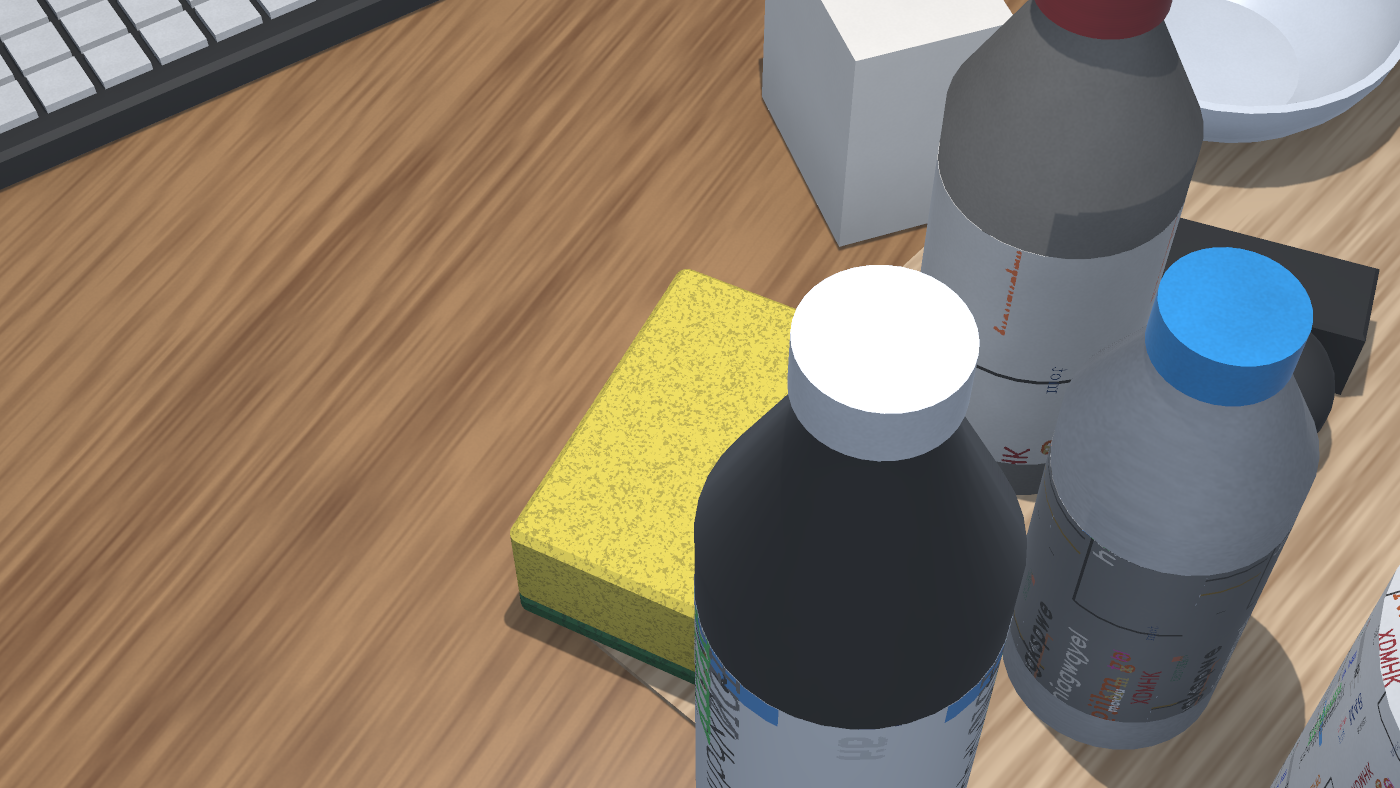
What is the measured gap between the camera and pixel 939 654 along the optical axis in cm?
32.5

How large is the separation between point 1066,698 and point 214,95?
331 mm

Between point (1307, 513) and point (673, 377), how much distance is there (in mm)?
175

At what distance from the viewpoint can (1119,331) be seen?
45.5 cm

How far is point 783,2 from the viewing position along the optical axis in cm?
54.6

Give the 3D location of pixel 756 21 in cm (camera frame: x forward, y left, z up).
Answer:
(62.0, -1.9, 12.4)

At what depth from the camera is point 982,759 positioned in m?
0.460

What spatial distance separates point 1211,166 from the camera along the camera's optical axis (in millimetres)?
577

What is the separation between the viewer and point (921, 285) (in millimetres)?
302

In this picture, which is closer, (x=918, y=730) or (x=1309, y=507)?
(x=918, y=730)

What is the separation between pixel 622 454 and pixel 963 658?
15.8 centimetres

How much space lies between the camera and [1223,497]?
37.8 centimetres

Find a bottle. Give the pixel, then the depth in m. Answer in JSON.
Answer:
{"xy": [1165, 504], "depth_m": 0.380}

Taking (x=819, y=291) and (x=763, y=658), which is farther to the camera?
(x=763, y=658)

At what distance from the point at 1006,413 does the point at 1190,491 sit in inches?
4.03

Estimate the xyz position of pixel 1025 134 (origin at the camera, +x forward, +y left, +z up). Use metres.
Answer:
(0.410, -0.072, 0.057)

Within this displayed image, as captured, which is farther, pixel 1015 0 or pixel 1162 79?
pixel 1015 0

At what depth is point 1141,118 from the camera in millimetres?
405
